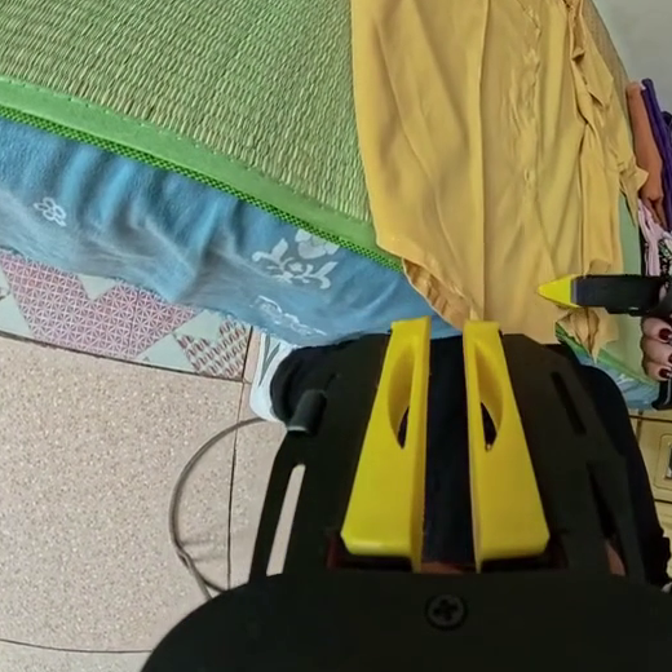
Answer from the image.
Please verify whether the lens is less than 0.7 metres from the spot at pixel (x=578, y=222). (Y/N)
Y
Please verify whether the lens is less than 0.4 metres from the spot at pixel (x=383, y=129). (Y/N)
Y
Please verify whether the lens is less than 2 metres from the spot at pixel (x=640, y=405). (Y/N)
Y
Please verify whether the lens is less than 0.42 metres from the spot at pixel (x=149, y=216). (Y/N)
Y
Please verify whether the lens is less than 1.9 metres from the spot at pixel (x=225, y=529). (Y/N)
Y
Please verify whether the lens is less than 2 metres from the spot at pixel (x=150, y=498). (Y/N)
Y
